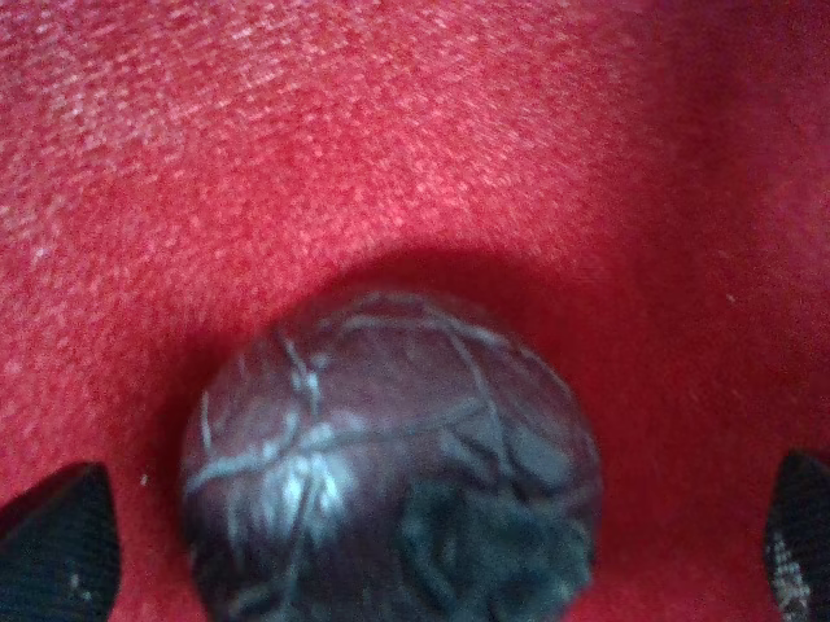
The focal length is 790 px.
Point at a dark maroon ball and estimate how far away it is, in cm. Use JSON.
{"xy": [389, 467], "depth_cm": 9.5}
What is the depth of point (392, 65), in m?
0.14
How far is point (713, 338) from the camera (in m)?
0.15
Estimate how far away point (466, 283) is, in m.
0.14
